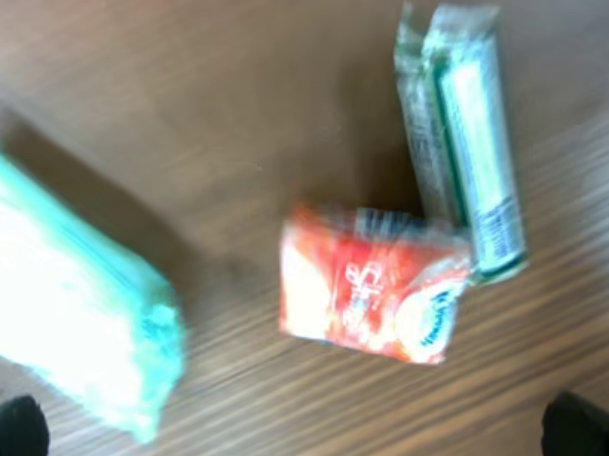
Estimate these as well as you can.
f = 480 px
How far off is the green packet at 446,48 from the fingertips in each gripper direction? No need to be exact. Right 5cm; up 6cm; forward 11cm
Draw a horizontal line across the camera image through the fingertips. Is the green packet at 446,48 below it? No
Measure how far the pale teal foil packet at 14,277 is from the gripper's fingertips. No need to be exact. 12cm
